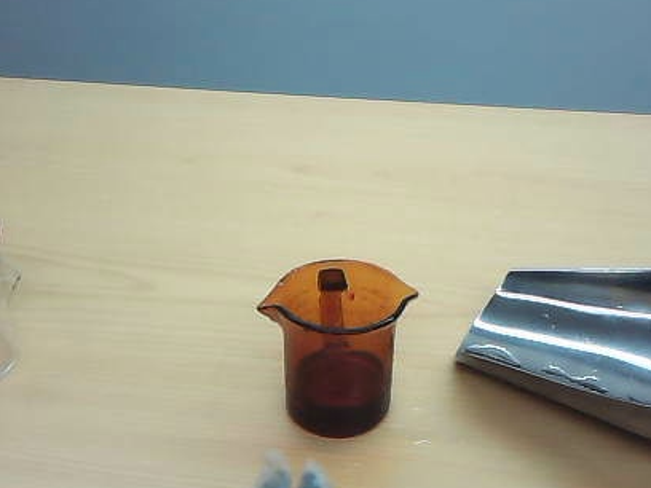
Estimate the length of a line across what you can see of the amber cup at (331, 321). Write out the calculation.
Actual size ≈ 7.8 cm
Endpoints: (305, 428), (347, 261)
Size in the image = √((347 - 305)² + (428 - 261)²) = 172 px
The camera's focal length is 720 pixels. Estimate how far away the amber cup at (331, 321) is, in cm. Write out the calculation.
Depth = focal length × actual size / size in the image = 720 × 7.8 / 172 = 32.7 cm
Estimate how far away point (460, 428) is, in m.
0.334
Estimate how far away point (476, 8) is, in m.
1.758
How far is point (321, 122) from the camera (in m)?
0.696
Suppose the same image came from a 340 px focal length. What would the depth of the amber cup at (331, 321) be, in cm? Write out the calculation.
Depth = focal length × actual size / size in the image = 340 × 7.8 / 172 = 15.4 cm
